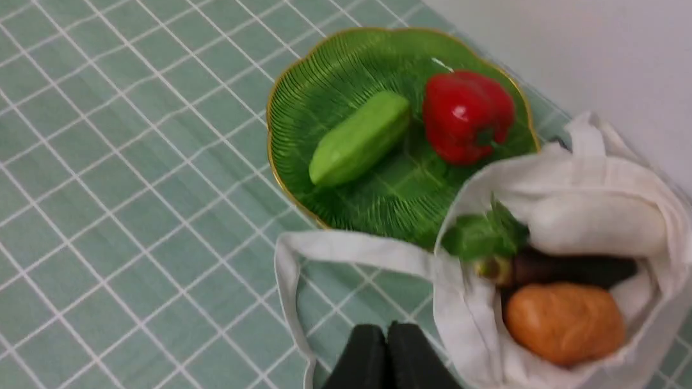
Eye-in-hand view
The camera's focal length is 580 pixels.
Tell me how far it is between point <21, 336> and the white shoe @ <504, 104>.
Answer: I can't spot any white shoe.
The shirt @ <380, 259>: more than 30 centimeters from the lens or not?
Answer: I don't see any shirt in this image.
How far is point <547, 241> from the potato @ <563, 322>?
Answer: About 6.1 centimeters apart.
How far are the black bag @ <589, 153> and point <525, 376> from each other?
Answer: No black bag in view, so I can't say.
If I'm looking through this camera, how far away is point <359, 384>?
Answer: Looks like 9.6 centimeters.
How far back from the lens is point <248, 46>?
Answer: Depth: 60.4 centimeters.
